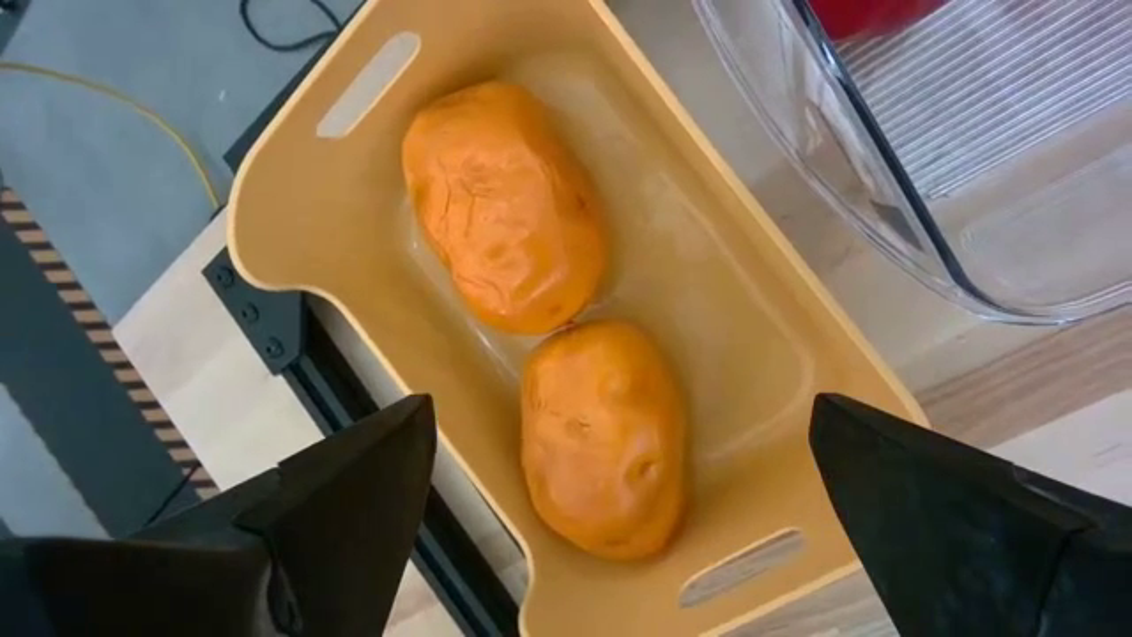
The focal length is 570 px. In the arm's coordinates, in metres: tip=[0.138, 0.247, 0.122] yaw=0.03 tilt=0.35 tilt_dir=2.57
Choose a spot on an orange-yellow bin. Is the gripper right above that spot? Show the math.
Orange-yellow bin: at (713, 283)
Where the gripper would land: (690, 324)
Gap right in the image ≈ 0.009 m
Gap up in the image ≈ 0.017 m
Image right, in the arm's axes = (cos(yaw), sin(yaw)) = (cos(0.03), sin(0.03)) = (1.000, 0.030)
Image up, in the arm's axes = (-sin(yaw), cos(yaw)) = (-0.030, 1.000)
Move = gap right × image right + gap up × image up = 0.009 × (1.000, 0.030) + 0.017 × (-0.030, 1.000) = (0.008, 0.017) m
Target = tip + move = (0.138, 0.247) + (0.008, 0.017) = (0.146, 0.264) m
Length of the move = √(0.008² + 0.017²) = 0.019 m
Lined up (within 0.02 m)? 0.019 < 0.02, so yes
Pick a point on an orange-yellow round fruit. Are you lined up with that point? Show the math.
Orange-yellow round fruit: at (501, 188)
Where the gripper would land: (690, 324)
Gap right in the image ≈ -0.055 m
Gap up in the image ≈ 0.051 m
Image right, in the arm's axes = (cos(yaw), sin(yaw)) = (cos(0.03), sin(0.03)) = (1.000, 0.030)
Image up, in the arm's axes = (-sin(yaw), cos(yaw)) = (-0.030, 1.000)
Move = gap right × image right + gap up × image up = -0.055 × (1.000, 0.030) + 0.051 × (-0.030, 1.000) = (-0.057, 0.049) m
Target = tip + move = (0.138, 0.247) + (-0.057, 0.049) = (0.081, 0.296) m
Length of the move = √((-0.057)² + 0.049²) = 0.075 m
Lined up (within 0.02 m)? 0.075 ≥ 0.02, so no
